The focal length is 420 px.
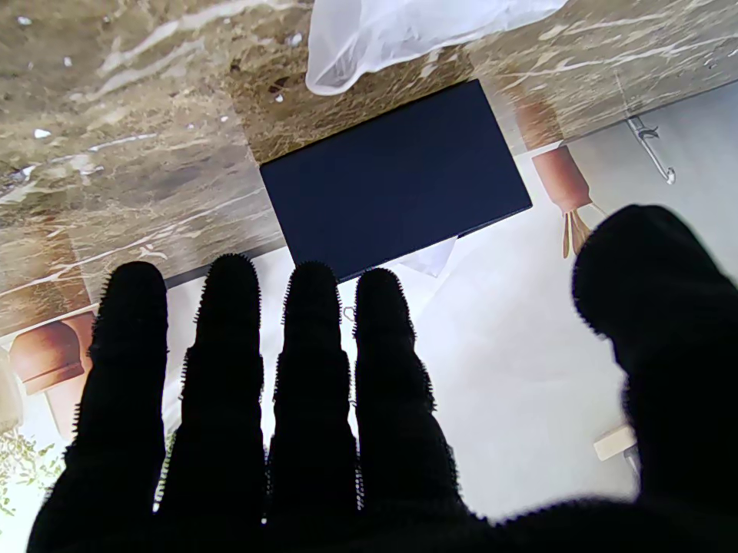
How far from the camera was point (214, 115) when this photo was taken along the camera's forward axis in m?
0.155

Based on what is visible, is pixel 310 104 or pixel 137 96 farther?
pixel 310 104

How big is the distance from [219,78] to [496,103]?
0.221m

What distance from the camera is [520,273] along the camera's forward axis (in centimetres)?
67.3

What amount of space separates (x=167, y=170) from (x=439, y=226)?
0.137 m

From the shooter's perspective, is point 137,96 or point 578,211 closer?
point 137,96

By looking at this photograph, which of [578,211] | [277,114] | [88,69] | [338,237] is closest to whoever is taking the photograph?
[88,69]

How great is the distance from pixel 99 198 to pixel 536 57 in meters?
0.241

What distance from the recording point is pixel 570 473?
639 mm

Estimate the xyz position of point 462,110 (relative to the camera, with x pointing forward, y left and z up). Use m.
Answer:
(0.230, -0.048, 0.088)

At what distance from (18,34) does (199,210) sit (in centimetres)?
18.1

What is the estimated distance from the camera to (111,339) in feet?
0.289

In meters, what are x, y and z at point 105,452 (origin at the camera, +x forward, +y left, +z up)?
(0.079, 0.054, -0.036)

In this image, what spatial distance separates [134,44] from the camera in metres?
0.104

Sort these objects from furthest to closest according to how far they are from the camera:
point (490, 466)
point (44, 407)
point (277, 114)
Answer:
point (490, 466), point (44, 407), point (277, 114)

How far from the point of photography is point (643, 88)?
472 mm

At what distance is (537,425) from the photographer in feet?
2.095

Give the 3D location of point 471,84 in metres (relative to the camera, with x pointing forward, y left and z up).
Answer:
(0.232, -0.053, 0.103)

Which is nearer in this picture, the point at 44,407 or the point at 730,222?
the point at 44,407

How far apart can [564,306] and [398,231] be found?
0.538m

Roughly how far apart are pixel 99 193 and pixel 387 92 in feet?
0.471

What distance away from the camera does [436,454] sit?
0.094 m

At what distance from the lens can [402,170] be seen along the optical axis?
8.90 inches
